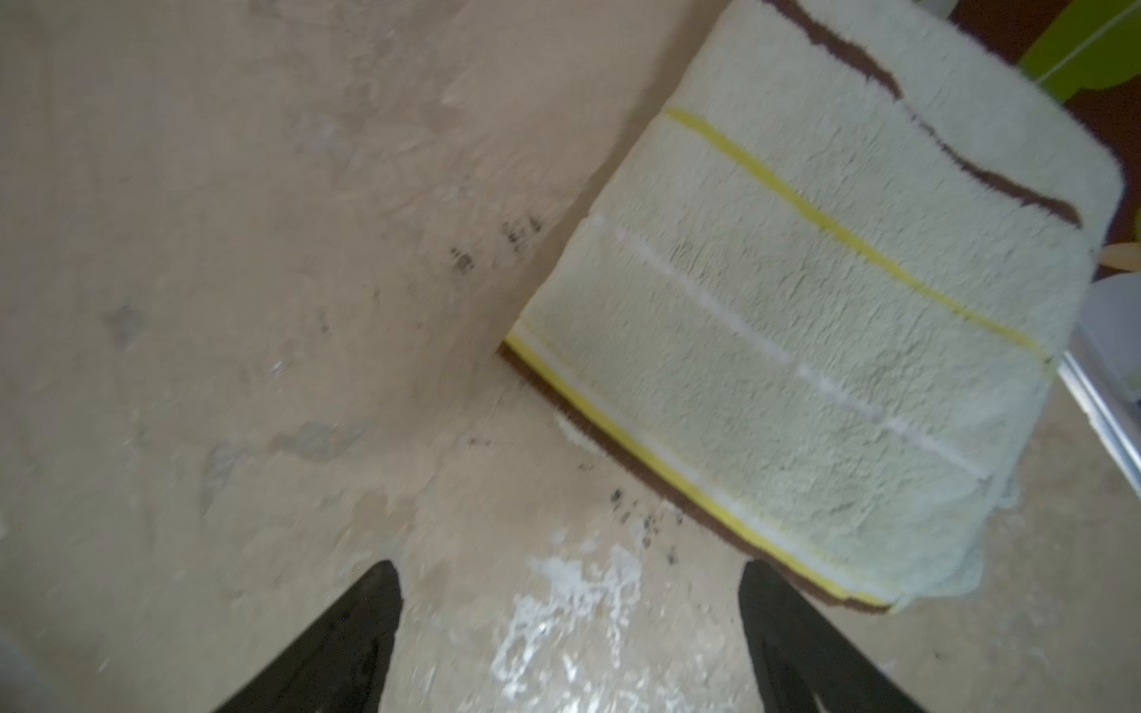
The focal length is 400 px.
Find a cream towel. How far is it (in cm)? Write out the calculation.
Location: (802, 313)
Edge pixels: (706, 509), (1009, 67)
Size in pixels = √((1009 - 706)² + (509 - 67)²) = 536 px
True size ≈ 19.8 cm
Distance = focal length · true size / size in pixels = 400 · 19.8 / 536 = 14.8 cm
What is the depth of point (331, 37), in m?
0.185
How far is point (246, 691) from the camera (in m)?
0.060
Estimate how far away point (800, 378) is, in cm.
14.8
